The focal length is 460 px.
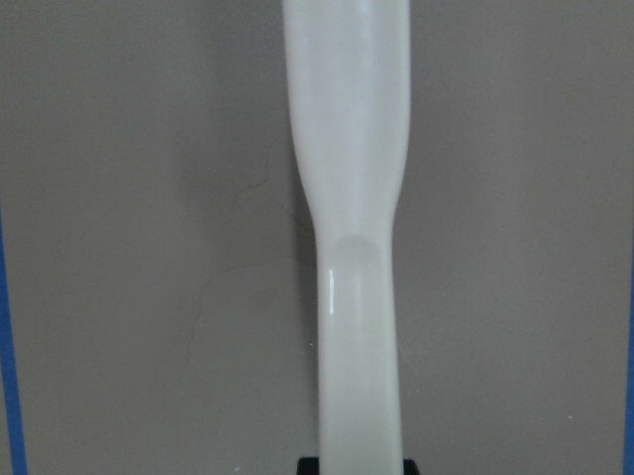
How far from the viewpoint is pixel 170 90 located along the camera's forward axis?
26.9cm

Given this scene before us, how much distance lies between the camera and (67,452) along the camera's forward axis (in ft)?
0.978

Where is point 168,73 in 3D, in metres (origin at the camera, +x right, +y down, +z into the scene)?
(-0.087, -0.095, 0.268)

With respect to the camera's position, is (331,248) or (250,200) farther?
(250,200)

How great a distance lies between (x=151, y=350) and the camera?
288mm

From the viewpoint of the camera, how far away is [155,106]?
270 mm

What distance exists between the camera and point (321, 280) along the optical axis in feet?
0.436

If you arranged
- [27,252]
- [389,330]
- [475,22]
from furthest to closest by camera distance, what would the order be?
1. [27,252]
2. [475,22]
3. [389,330]

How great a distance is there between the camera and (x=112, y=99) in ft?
0.888

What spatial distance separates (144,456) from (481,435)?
0.712 feet

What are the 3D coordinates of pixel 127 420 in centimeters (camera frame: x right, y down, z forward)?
(-12.3, 11.9, 29.4)

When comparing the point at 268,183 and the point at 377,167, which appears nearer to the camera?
the point at 377,167

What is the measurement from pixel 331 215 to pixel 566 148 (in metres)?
0.201

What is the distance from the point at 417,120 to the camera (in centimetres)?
26.7

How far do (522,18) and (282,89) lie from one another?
0.466 ft

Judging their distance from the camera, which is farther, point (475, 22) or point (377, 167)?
point (475, 22)

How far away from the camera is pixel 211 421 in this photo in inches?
11.52

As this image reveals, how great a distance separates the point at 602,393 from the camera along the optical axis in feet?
0.928

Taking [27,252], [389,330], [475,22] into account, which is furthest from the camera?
[27,252]

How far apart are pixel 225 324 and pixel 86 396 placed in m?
0.103

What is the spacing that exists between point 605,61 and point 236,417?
30.7 centimetres

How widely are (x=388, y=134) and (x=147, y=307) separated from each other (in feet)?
0.693

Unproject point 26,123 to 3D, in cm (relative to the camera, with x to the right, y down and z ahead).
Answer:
(-17.5, -6.8, 27.4)
